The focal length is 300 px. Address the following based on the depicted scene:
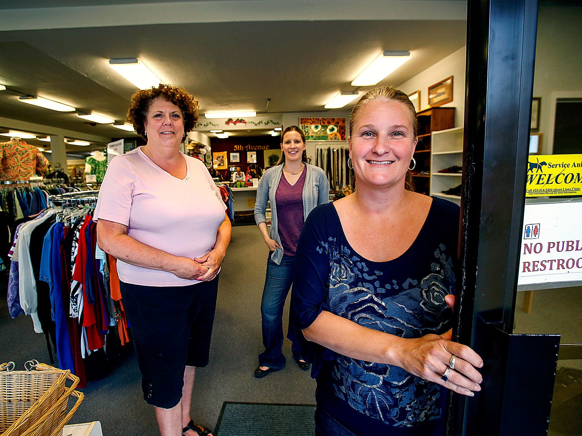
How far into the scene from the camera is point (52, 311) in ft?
6.67

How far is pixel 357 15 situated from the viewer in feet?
10.7

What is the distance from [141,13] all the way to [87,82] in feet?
9.82

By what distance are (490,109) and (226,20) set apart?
3607 mm

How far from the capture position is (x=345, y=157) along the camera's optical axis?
28.7 feet

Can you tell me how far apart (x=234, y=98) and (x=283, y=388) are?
6.39m

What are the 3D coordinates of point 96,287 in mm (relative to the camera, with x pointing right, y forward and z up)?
(-1313, 2020, -473)

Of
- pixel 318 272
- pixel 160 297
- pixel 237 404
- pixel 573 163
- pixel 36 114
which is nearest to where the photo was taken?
pixel 573 163

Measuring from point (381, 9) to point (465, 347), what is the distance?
3.81m

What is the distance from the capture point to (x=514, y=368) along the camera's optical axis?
403 millimetres

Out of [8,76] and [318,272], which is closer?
[318,272]

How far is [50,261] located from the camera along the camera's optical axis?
2024mm

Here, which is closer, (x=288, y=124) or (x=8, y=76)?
(x=8, y=76)

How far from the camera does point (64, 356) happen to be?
204 centimetres

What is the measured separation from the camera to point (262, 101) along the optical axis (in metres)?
7.41

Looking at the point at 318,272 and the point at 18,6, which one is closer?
the point at 318,272

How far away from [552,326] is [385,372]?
1.48 ft

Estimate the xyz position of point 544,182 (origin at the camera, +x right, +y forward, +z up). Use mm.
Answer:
(413, 484, 58)

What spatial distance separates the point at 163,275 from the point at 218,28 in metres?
3.20

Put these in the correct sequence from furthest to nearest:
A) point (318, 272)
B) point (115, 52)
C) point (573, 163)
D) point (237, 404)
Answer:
point (115, 52) > point (237, 404) > point (318, 272) > point (573, 163)

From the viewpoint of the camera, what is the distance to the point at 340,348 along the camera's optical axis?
0.81 metres

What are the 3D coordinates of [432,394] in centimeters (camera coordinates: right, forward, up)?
(41, 86, -51)

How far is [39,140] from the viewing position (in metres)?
12.3
